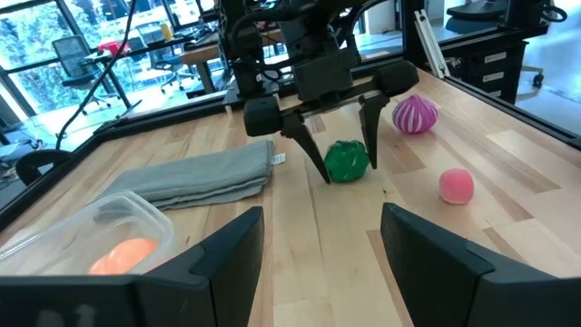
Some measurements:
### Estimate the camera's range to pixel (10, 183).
276.5 cm

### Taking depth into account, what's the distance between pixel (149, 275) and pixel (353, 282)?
20.0 cm

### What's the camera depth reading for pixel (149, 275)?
5.8 cm

